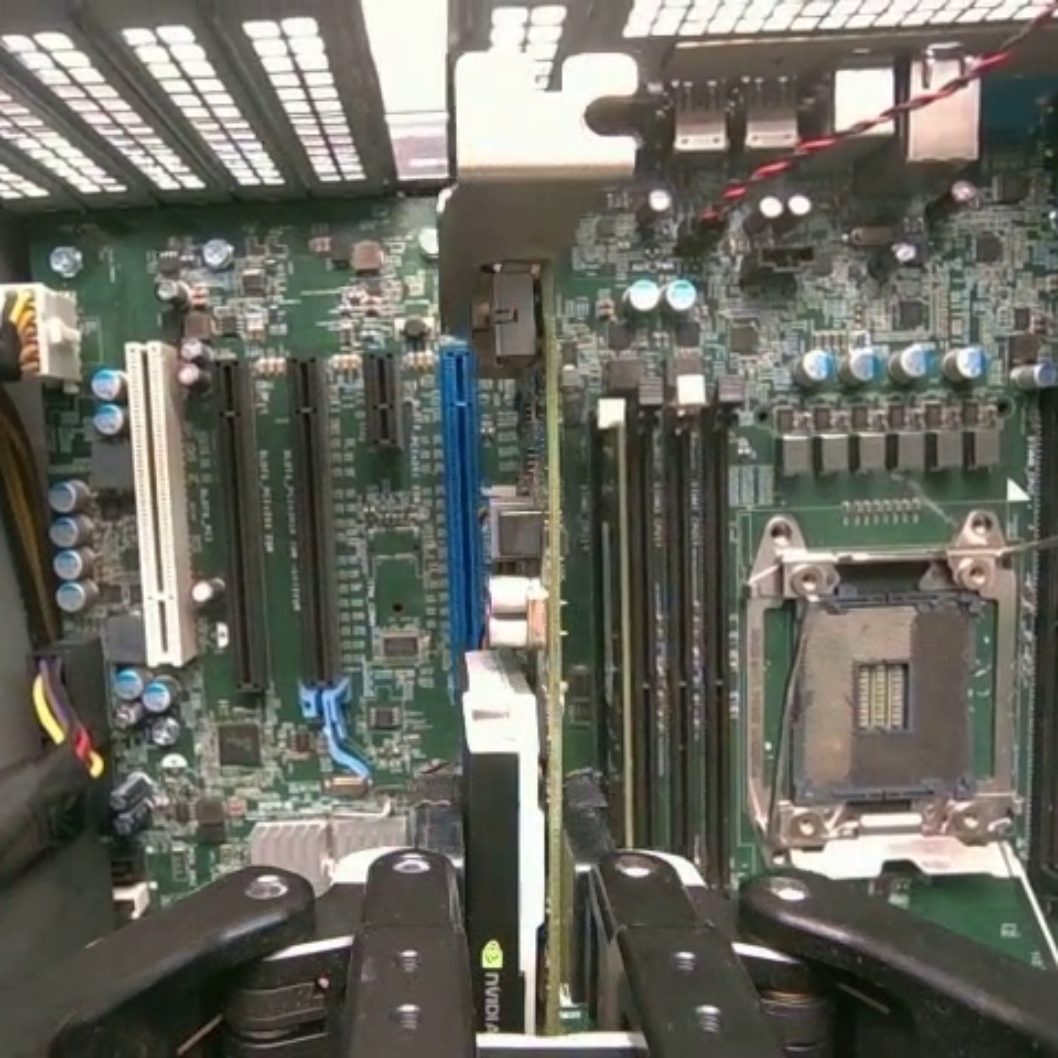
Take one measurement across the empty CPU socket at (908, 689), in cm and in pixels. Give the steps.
Real size ~ 7.5 cm
Edges: (748, 689), (1012, 689)
Apparent size = 1012 - 748 = 264 px
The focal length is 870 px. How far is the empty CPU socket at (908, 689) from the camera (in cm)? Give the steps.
Depth = focal length * real size / apparent size = 870 * 7.5 / 264 = 24.7 cm
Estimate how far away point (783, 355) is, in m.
0.24
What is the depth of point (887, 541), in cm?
24.1
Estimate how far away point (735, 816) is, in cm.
24.7
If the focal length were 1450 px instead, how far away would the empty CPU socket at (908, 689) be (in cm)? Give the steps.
Depth = focal length * real size / apparent size = 1450 * 7.5 / 264 = 41.2 cm
